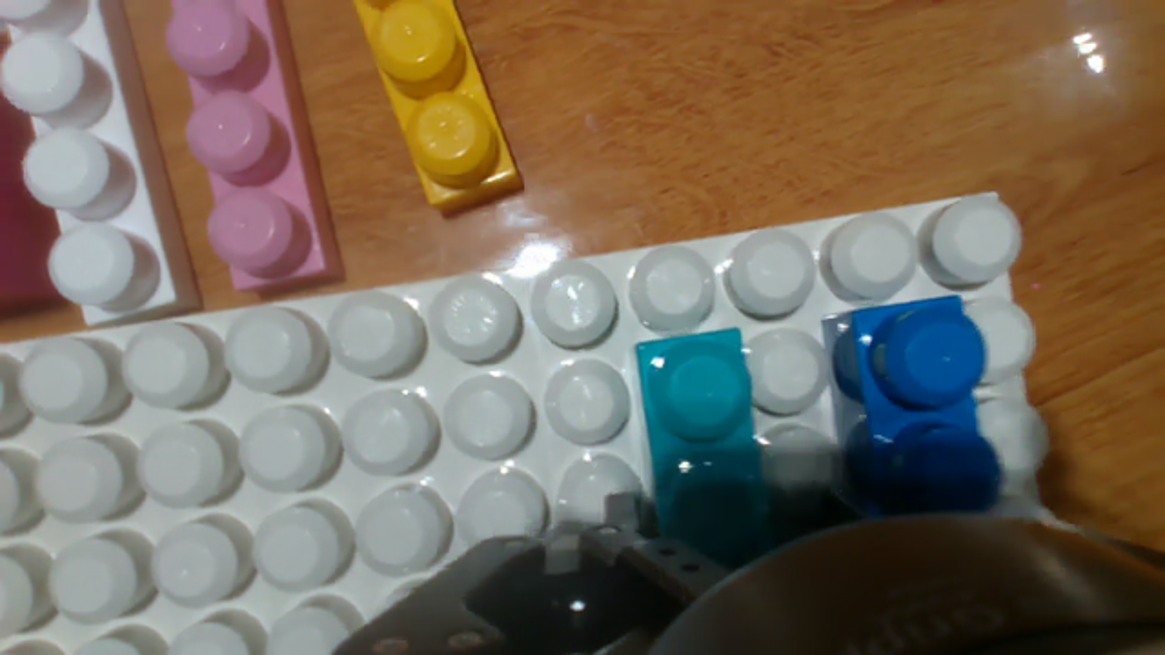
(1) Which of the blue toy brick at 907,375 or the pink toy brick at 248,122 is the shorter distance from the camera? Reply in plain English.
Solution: For the blue toy brick at 907,375 versus the pink toy brick at 248,122, closer to the camera is the blue toy brick.
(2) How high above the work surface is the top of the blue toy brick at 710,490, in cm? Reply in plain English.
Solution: The top of the blue toy brick at 710,490 is 6.3cm above the work surface.
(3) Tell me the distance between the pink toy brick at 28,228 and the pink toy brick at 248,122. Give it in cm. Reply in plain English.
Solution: The distance separating the pink toy brick at 28,228 and the pink toy brick at 248,122 is roughly 8.7cm.
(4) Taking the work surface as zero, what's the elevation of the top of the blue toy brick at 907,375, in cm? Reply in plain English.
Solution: The top of the blue toy brick at 907,375 is 7.3cm above the work surface.
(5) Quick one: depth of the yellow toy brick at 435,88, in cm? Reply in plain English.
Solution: The yellow toy brick at 435,88 sits 26.9cm from the camera.
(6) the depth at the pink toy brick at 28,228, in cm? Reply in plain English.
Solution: From the viewpoint of this photo, the pink toy brick at 28,228 is 27.3cm away.
